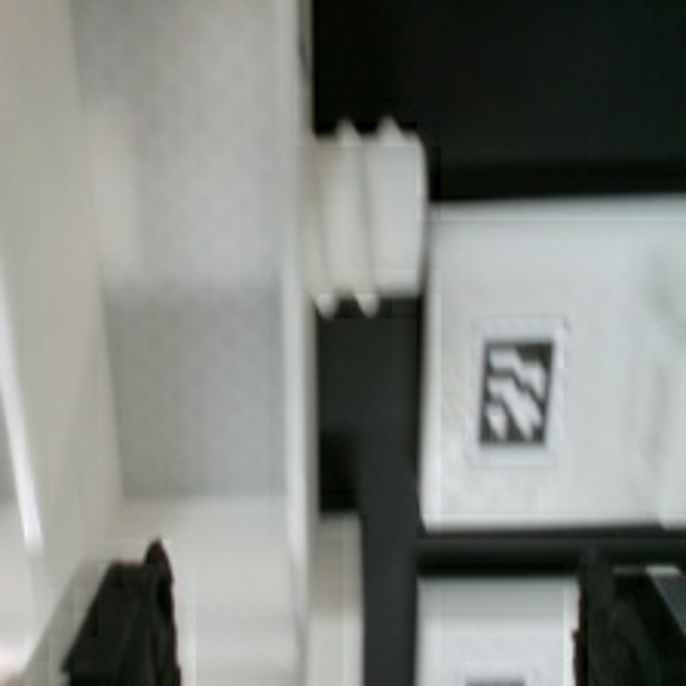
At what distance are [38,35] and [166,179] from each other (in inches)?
1.34

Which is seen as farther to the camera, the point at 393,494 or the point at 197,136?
the point at 393,494

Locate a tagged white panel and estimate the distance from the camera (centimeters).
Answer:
(522,393), 13.7 centimeters

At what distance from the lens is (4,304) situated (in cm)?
9.9

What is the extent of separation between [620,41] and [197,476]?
14.0cm

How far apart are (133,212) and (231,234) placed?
0.088 ft

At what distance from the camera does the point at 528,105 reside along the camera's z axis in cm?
13.2

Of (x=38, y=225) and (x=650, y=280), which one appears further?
(x=650, y=280)

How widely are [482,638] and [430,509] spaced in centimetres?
3.3

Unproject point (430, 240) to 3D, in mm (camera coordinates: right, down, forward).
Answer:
(22, -15, 129)

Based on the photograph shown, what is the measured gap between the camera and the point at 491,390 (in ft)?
0.449

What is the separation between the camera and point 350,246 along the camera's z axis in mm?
98

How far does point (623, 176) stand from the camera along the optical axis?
0.137m

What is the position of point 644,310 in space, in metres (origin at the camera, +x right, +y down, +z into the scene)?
(0.081, -0.004, 0.132)

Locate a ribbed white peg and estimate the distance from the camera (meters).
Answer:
(369, 209), 0.098 meters

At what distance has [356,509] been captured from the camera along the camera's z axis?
0.519ft

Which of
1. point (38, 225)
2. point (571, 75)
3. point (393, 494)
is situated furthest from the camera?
point (393, 494)

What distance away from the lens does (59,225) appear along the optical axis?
118 millimetres

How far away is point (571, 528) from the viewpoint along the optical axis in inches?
6.34
